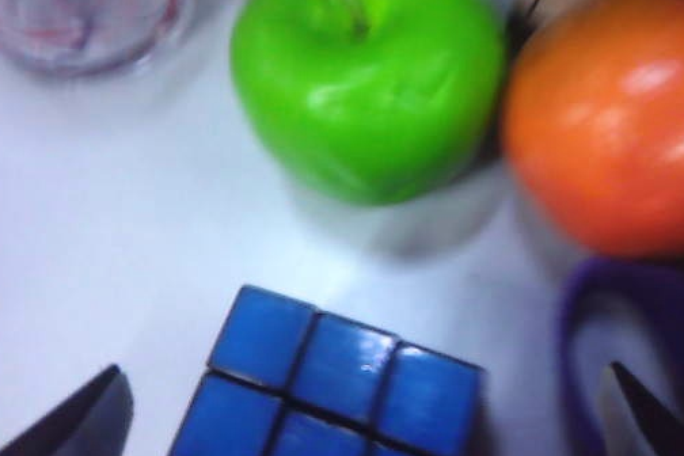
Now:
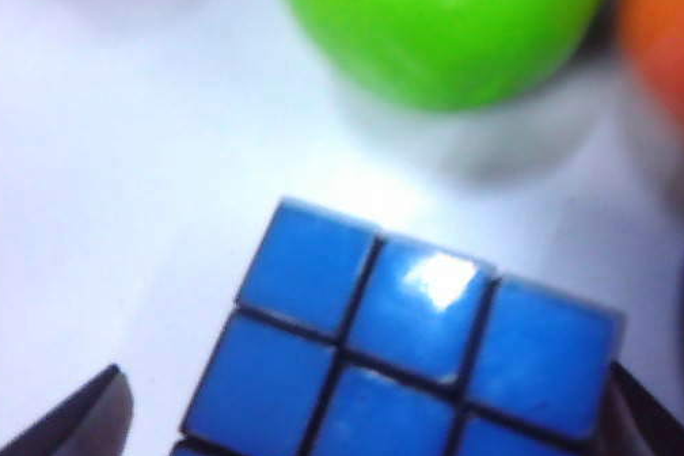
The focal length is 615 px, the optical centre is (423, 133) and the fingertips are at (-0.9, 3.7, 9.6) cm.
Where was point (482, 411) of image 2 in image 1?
[384, 441]
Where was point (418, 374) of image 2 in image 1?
[340, 416]
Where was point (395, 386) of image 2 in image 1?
[324, 425]
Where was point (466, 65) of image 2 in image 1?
[385, 175]
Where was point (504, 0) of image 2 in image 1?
[411, 132]
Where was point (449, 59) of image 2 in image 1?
[372, 171]
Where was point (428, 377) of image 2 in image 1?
[347, 418]
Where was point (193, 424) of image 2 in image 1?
[178, 455]
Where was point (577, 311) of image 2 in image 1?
[454, 368]
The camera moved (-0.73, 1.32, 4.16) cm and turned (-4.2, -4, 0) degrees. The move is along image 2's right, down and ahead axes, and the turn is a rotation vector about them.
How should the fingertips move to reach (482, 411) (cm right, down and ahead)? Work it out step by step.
Same point in image 1: (384, 441)
Lens distortion: small
Without the rotation = (384, 441) rotated by (4.2, 4, 0) degrees = (428, 386)
Parallax in x = 428 - 482 = -54 px
Pixels from centre = 428 - 423 = 5 px
Depth = (focal length · move right - pixels from centre · move ahead) / parallax = (615 · (-0.73) - 5 · 4.16) / (-54) = (-448.95 - 20.8) / (-54) = -469.75 / (-54) = 8.7 cm
Right of the camera = (x - centre x) · depth / focal length = (482 - 423) · 8.7 / 615 = 0.8 cm
Down from the camera = (y - centre y) · depth / focal length = (411 - 133) · 8.7 / 615 = 3.9 cm
From the fingertips = (right, down, depth) - fingertips = (0.8, 3.9, 8.7) - (-0.9, 3.7, 9.6) = (1.7, 0.2, -0.9) cm
Between the fingers? yes
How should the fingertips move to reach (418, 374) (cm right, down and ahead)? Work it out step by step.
Same point in image 1: (340, 416)
Lens distortion: small
Without the rotation = (340, 416) rotated by (4.2, 4, 0) degrees = (385, 361)
Parallax in x = 385 - 418 = -33 px
Pixels from centre = 385 - 423 = -38 px
Depth = (focal length · move right - pixels from centre · move ahead) / parallax = (615 · (-0.73) - (-38) · 4.16) / (-33) = (-448.95 - (-158.08)) / (-33) = -290.87 / (-33) = 8.8 cm
Right of the camera = (x - centre x) · depth / focal length = (418 - 423) · 8.8 / 615 = -0.1 cm
Down from the camera = (y - centre y) · depth / focal length = (374 - 133) · 8.8 / 615 = 3.4 cm
From the fingertips = (right, down, depth) - fingertips = (-0.1, 3.4, 8.8) - (-0.9, 3.7, 9.6) = (0.8, -0.3, -0.8) cm
Between the fingers? yes
